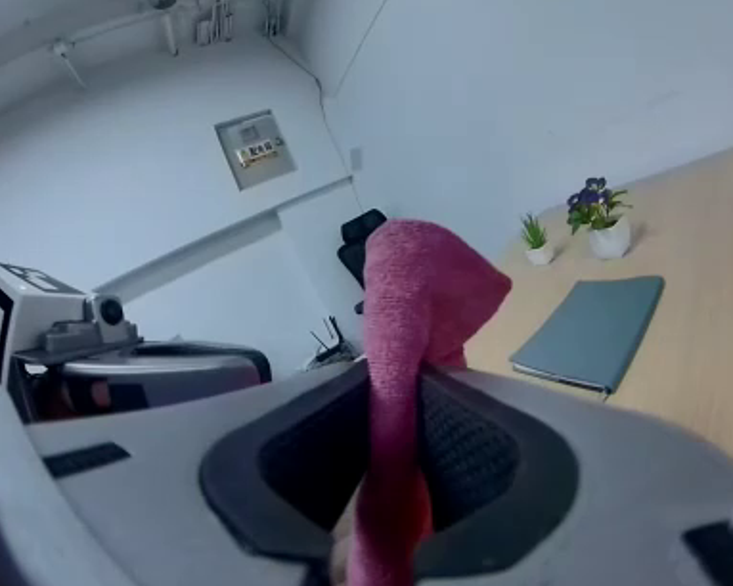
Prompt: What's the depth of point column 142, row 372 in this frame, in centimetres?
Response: 11.3cm

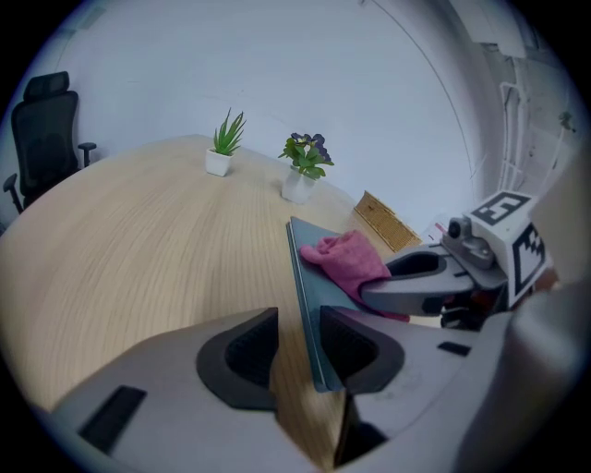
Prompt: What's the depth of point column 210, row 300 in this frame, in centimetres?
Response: 9.5cm

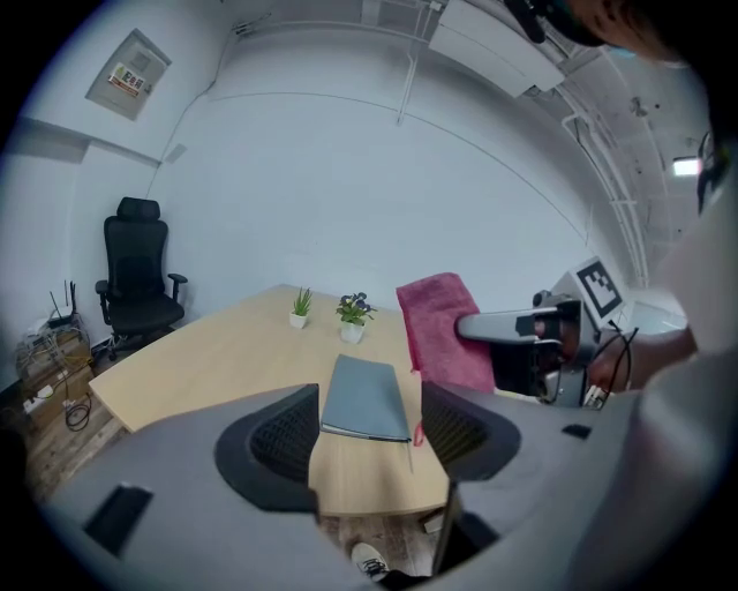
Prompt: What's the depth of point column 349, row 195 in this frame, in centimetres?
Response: 102.1cm

